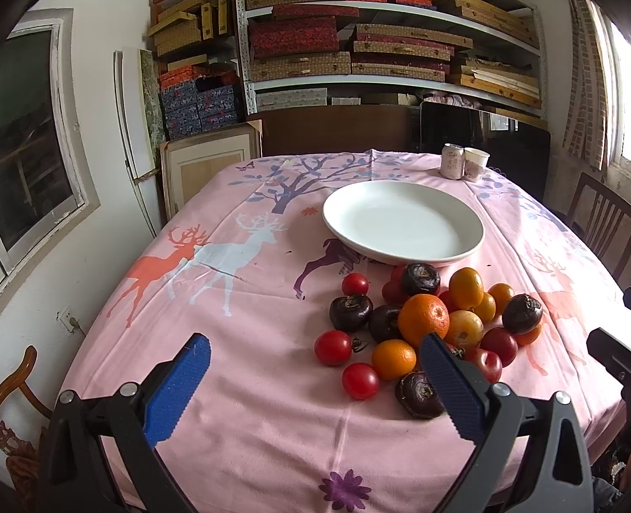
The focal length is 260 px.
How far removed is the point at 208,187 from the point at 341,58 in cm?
104.5

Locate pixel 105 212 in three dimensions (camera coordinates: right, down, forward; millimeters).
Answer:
(-1066, -233, 966)

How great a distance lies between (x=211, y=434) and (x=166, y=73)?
72.76 inches

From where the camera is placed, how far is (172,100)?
1.23 metres

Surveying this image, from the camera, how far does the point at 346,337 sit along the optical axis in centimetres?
21.3

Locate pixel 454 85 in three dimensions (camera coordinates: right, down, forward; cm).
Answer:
(79.2, -98.6, 106.6)

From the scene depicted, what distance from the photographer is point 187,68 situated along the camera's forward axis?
1.13 metres

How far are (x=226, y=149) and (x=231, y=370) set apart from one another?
134.8 cm

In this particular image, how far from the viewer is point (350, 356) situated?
209mm

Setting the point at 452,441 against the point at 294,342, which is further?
the point at 294,342

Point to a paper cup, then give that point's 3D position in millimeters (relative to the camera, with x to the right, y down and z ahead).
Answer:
(476, 163), at (426, -250, 552)

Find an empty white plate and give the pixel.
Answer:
(403,222)

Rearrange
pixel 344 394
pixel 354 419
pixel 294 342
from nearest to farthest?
pixel 354 419, pixel 344 394, pixel 294 342

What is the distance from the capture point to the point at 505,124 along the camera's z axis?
1034 mm

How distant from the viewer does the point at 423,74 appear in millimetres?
1054

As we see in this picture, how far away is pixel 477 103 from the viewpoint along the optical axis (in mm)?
1161

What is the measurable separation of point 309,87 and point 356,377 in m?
1.47

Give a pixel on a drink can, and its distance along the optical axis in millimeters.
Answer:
(452, 160), 573 millimeters

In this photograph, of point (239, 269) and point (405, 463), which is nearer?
point (405, 463)

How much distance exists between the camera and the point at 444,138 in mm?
1143
